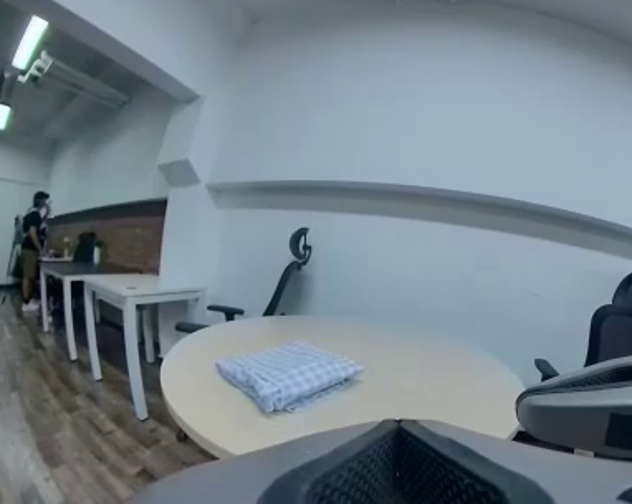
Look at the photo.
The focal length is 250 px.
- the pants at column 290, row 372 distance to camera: 0.4 metres.
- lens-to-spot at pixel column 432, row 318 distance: 1.3 metres.
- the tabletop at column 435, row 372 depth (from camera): 0.5 metres.
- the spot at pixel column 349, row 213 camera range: 1.6 metres.
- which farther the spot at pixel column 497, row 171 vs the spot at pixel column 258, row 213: The spot at pixel column 258, row 213.
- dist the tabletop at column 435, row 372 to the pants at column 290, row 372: 0.4 metres.
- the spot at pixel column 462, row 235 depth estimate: 1.3 metres.
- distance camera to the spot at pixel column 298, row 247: 1.4 metres.
